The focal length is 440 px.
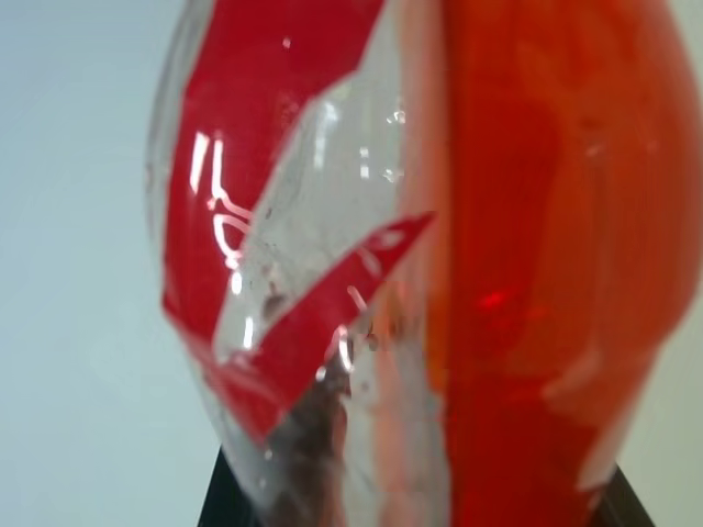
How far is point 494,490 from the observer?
62 mm

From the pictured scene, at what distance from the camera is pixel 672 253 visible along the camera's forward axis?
0.719ft

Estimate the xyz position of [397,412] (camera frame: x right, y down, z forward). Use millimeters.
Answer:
(7, 23, 68)

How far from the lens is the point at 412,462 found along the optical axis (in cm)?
6.4

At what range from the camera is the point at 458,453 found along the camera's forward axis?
65 mm

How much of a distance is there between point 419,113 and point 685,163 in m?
0.148

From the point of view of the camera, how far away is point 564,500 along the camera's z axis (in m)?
0.061

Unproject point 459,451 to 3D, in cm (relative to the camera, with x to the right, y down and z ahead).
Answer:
(1.6, 2.8, 6.5)

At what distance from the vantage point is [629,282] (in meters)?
0.218

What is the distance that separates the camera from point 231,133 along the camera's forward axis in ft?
0.694

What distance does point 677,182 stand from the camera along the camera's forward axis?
0.755ft

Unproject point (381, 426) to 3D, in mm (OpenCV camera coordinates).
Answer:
(4, 25, 66)

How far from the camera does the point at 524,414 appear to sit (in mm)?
79

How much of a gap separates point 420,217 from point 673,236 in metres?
0.137
